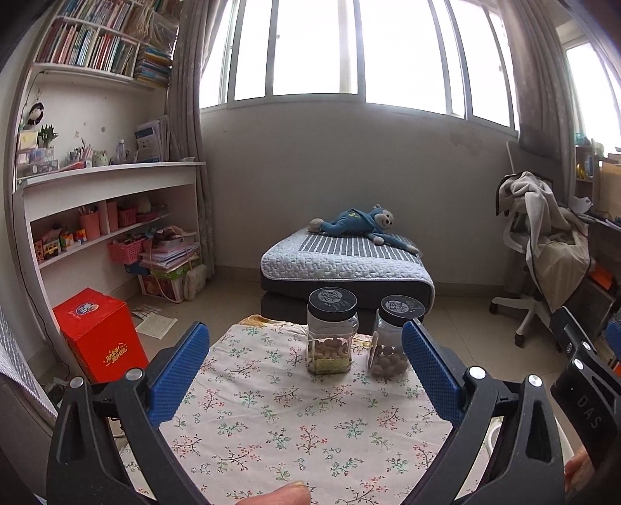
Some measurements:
> I'd like the distance from the camera to the point at x=332, y=63. Reply in plain English.
It's 101.5cm away.
> Work out how far the floral tablecloth seen at x=295, y=419 is from the camera's viewpoint. Reply in plain English.
Looks like 34.8cm.
> Depth order question: does the point at x=204, y=333 come after the point at x=128, y=150 going away from the camera?
no
> How far does the point at x=343, y=155 lie from the point of view of this shot? Reply in plain English.
Its depth is about 114.1cm.
> depth of the point at x=393, y=212
Reply in plain English.
It's 119.1cm away.
